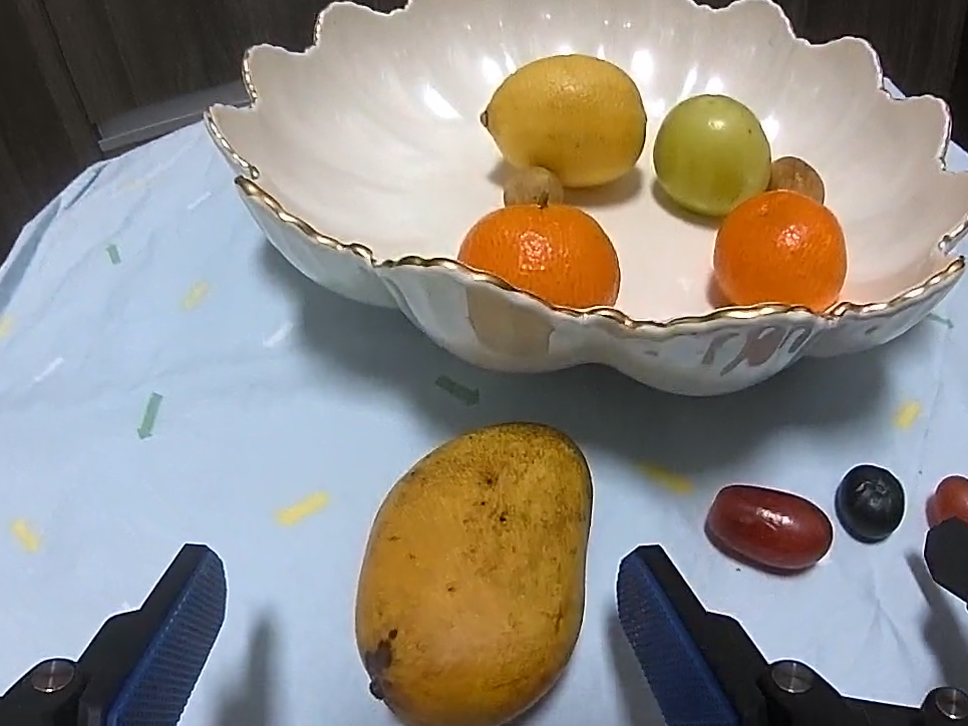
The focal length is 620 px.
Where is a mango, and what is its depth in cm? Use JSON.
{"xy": [467, 602], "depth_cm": 10.9}
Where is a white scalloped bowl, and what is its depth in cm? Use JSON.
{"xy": [362, 158], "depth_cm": 25.2}
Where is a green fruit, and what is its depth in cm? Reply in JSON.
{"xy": [713, 153], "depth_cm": 19.6}
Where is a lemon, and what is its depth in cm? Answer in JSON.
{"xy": [568, 117], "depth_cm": 20.5}
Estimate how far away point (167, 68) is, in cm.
51.1
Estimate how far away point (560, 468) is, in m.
0.138
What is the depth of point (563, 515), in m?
0.128
